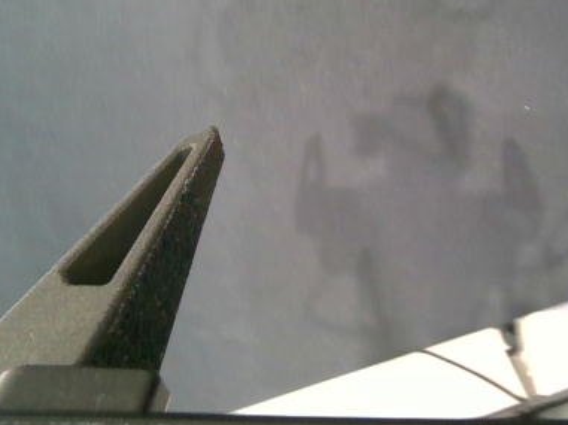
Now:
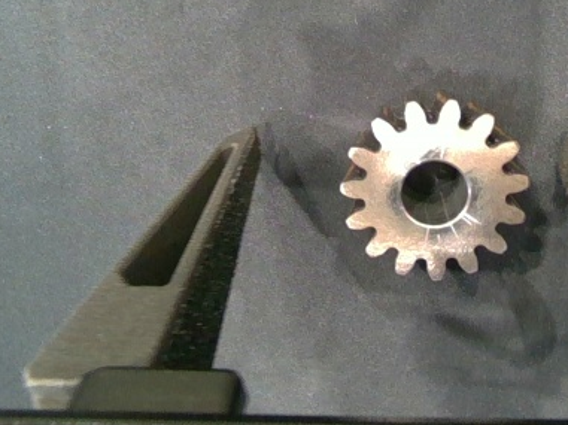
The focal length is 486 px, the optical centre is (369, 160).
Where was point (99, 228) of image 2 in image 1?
out of view
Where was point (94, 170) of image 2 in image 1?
out of view
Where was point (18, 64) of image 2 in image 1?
out of view
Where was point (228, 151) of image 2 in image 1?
on the gripper
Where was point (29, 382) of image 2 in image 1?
on the gripper
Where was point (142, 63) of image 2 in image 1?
out of view
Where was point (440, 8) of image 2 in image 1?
out of view
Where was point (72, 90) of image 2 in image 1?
out of view
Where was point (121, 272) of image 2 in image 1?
on the gripper
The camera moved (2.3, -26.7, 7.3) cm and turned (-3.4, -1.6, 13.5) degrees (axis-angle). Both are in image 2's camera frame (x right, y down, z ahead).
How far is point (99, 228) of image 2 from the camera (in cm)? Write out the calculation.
In image 1: out of view, so can't triangulate
Depth by eye ≈ 14.2 cm
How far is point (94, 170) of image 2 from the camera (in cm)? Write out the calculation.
In image 1: out of view, so can't triangulate
Depth by eye ≈ 13.8 cm
